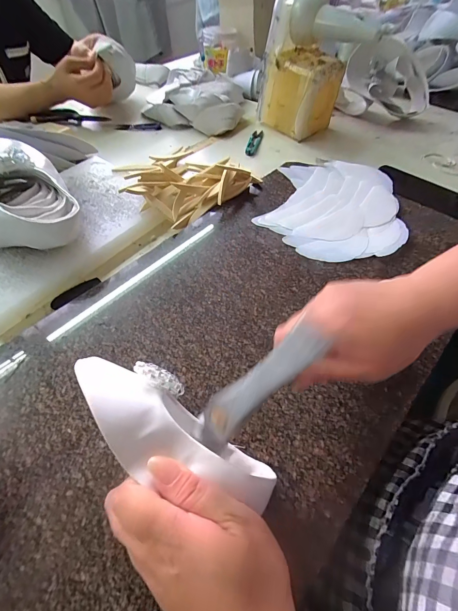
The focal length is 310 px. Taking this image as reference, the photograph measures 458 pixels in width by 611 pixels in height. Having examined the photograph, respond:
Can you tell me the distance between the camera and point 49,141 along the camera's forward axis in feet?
1.662

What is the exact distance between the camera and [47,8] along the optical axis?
5.289ft

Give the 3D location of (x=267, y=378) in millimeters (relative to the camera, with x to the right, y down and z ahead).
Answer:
(21, 40, 166)

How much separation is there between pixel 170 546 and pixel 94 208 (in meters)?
0.419

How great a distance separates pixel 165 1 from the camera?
5.521 feet

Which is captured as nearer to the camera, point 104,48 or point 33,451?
point 33,451

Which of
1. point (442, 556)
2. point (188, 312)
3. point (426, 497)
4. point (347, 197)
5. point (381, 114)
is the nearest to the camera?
point (442, 556)

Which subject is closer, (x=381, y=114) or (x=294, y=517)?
(x=294, y=517)

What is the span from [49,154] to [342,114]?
2.138ft

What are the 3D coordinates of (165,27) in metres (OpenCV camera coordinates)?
(-0.375, -1.650, 1.821)

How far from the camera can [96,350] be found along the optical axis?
31.7cm

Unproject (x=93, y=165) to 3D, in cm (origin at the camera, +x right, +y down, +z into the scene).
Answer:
(-22.5, -23.3, 51.1)

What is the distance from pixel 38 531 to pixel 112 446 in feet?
0.392

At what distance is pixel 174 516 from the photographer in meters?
0.171

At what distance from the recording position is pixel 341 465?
10.04 inches

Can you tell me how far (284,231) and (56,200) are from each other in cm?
29.5

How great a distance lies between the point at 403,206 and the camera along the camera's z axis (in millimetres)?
472

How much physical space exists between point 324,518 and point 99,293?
0.317 metres

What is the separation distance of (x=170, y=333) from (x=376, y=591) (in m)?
0.269

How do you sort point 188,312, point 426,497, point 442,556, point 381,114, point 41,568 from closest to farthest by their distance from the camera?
point 442,556
point 41,568
point 426,497
point 188,312
point 381,114

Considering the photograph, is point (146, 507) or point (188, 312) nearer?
point (146, 507)

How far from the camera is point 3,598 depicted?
0.679 ft

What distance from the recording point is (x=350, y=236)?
1.378 feet
